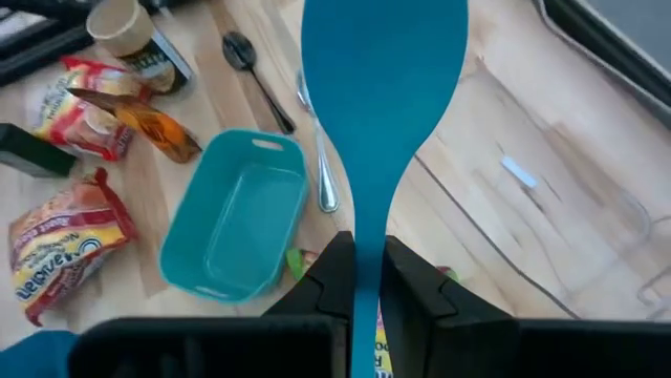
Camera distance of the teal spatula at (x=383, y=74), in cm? 8.2
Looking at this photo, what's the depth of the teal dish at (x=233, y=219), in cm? 36.2
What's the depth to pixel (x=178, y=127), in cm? 35.2
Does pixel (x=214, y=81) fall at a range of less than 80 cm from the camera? yes
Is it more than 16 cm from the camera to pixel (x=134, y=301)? yes
